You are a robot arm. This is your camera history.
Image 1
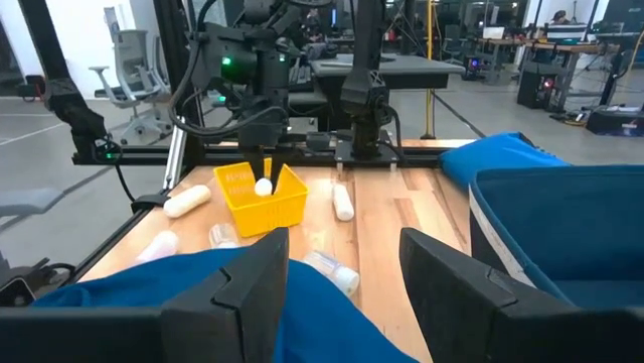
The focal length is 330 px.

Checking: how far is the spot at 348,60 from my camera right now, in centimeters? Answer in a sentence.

It's about 123.5cm away.

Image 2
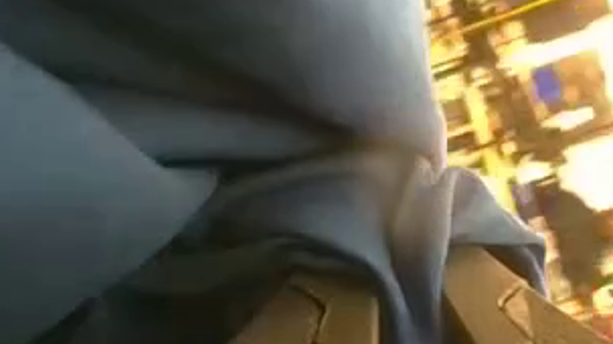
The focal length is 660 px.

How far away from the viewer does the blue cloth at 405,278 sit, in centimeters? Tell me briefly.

8.4cm or so.

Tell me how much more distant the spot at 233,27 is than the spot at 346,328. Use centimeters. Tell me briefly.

2.5cm, approximately.

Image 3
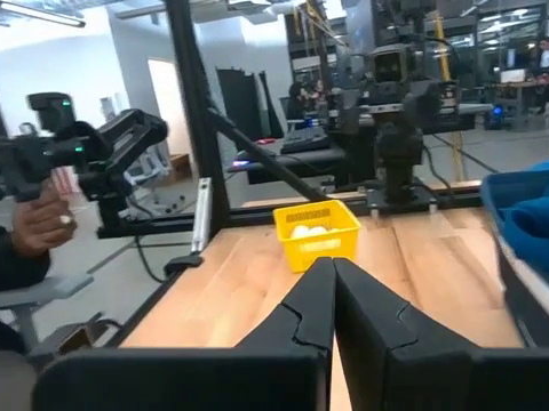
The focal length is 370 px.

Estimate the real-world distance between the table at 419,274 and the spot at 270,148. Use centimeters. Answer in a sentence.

That's roughly 91.6cm.

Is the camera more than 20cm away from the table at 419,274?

Yes.

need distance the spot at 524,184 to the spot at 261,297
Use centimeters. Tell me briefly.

~32.9cm

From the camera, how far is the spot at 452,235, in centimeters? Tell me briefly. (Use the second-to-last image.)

8.8cm, roughly.

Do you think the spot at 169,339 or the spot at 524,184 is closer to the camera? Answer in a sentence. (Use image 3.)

The spot at 524,184 is nearer.

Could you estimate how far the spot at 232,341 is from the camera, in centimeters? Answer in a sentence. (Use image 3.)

Its depth is about 39.8cm.

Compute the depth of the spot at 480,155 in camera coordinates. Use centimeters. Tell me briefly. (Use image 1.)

56.4cm.

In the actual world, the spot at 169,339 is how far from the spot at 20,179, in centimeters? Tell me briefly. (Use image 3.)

roughly 38.2cm

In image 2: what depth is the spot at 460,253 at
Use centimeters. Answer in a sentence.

The camera is 8.5cm from the spot at 460,253.

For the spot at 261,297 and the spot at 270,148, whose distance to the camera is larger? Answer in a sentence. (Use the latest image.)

The spot at 270,148 sits farther back.

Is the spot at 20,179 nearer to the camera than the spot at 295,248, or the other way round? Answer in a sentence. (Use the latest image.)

It's the spot at 295,248.

